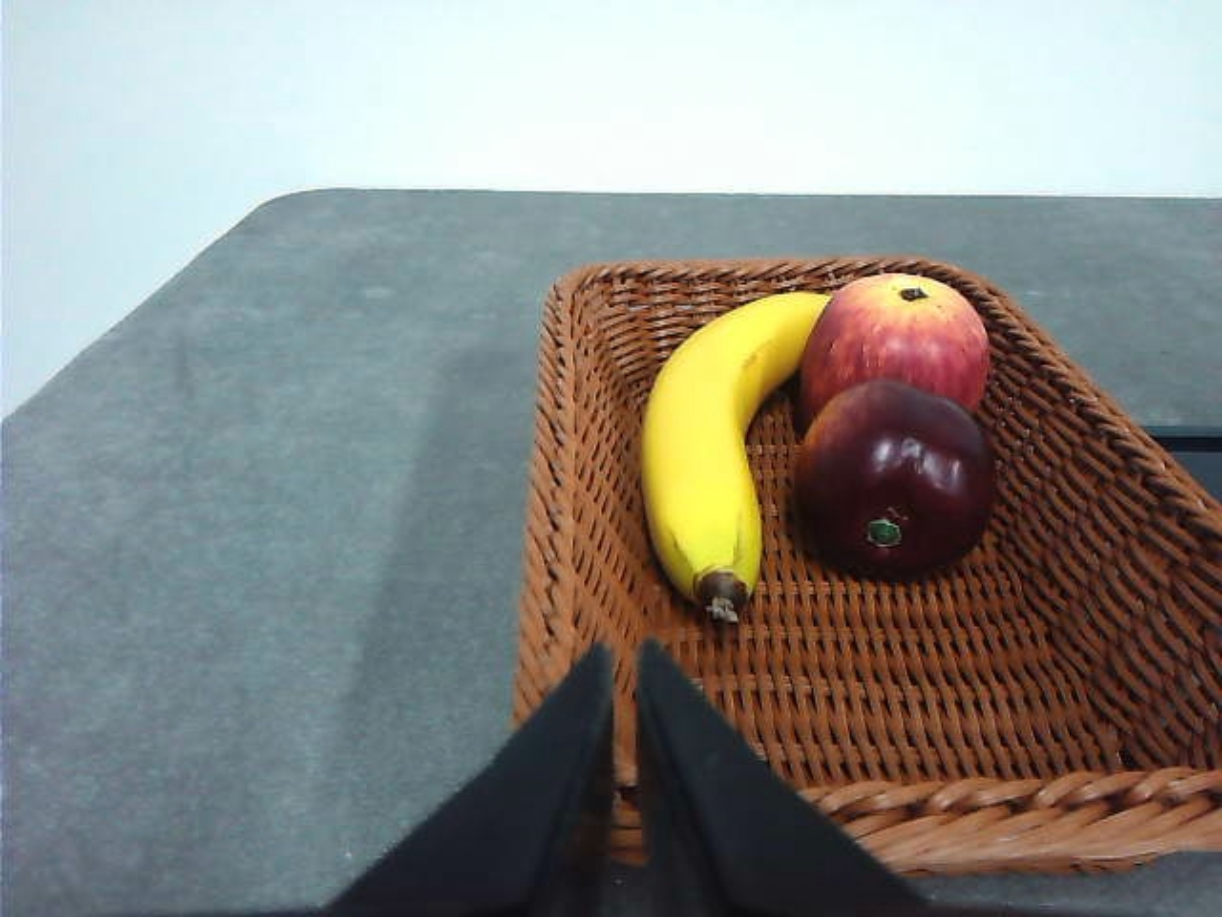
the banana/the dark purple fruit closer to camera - the dark purple fruit
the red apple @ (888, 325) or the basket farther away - the red apple
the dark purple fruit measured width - 62 mm
